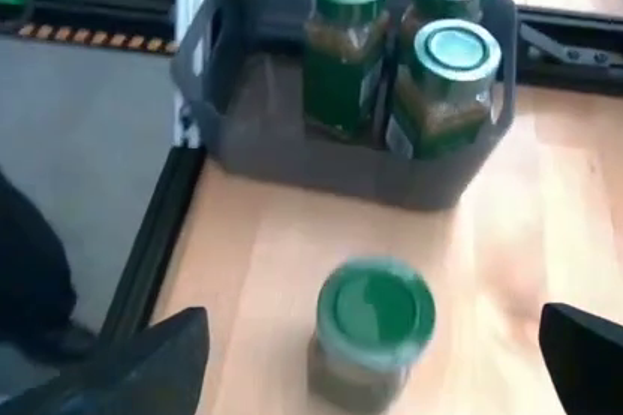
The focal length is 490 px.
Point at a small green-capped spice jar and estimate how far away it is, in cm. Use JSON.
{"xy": [441, 105], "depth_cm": 25.0}
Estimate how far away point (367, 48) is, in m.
0.282
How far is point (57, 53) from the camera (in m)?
0.414
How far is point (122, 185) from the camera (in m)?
0.351
